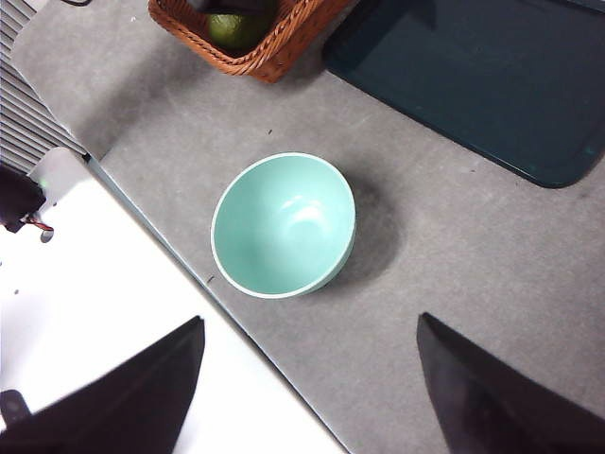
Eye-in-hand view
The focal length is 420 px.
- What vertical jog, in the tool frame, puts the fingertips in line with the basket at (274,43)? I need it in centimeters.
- Up 8.6cm
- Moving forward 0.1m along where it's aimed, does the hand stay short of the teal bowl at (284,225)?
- Yes
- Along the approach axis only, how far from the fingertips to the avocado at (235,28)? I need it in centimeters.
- 38.5cm
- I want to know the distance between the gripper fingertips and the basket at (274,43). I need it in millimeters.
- 329mm
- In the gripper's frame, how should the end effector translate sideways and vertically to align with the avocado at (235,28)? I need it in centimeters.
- Left 7.7cm, up 10.2cm
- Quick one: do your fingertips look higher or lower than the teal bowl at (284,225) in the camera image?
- Lower
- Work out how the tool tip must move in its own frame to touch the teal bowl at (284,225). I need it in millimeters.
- Left 24mm, down 68mm, forward 258mm
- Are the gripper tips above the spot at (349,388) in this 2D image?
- Yes
